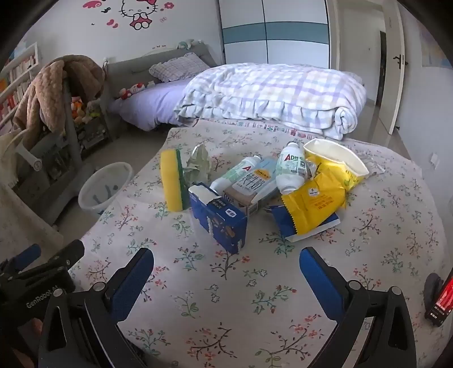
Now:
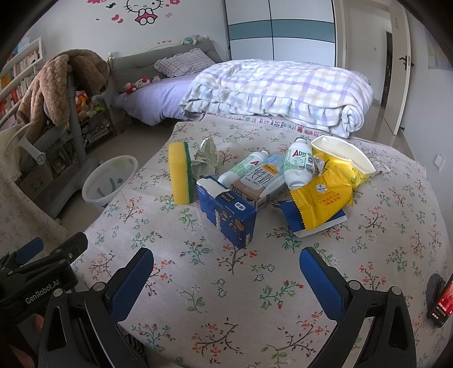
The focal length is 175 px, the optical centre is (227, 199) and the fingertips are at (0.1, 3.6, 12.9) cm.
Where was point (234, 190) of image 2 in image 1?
[226, 196]
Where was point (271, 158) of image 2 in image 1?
[264, 162]
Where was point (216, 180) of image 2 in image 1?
[208, 187]
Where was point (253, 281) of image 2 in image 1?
[245, 286]
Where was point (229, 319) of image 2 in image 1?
[222, 324]
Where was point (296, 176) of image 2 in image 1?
[288, 180]
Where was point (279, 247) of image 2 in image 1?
[272, 252]
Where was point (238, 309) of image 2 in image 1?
[231, 314]
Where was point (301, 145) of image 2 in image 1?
[293, 149]
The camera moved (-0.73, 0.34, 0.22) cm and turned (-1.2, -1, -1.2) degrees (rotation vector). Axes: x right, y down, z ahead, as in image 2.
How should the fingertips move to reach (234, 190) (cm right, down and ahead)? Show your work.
In image 1: (226, 196)
Lens distortion: small
Corrected for the turn = (226, 196) rotated by (1.2, 1, 1.2) degrees = (229, 192)
Parallax in x = 229 - 234 = -5 px, too small to triangulate
Depth: about 25.0 cm
Right of the camera = (x - centre x) * depth / focal length = (234 - 227) * 25.0 / 175 = 1.0 cm
Down from the camera = (y - centre y) * depth / focal length = (190 - 199) * 25.0 / 175 = -1.3 cm
Offset = (right, down, depth) - fingertips = (1.0, -1.3, 25.0) - (0.1, 3.6, 12.9) = (0.9, -4.9, 12.1) cm
If I closed now, would that point be between the fingertips? no
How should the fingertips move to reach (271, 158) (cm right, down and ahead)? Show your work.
In image 1: (264, 162)
Lens distortion: small
Corrected for the turn = (264, 162) rotated by (1.2, 1, 1.2) degrees = (268, 159)
Parallax in x = 268 - 271 = -3 px, too small to triangulate
Depth: about 29.4 cm
Right of the camera: about 7.7 cm
Down from the camera: about -7.2 cm
Offset = (right, down, depth) - fingertips = (7.7, -7.2, 29.4) - (0.1, 3.6, 12.9) = (7.6, -10.8, 16.5) cm
If I closed now, would that point be between the fingertips? no
